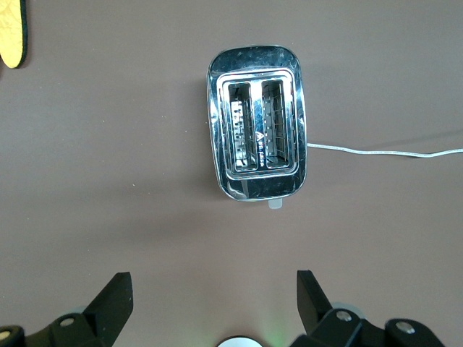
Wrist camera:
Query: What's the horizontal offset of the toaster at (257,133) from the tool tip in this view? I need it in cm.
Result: Probably 5.2 cm right.
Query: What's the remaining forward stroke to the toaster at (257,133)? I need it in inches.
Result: Approx. 11.8 in.
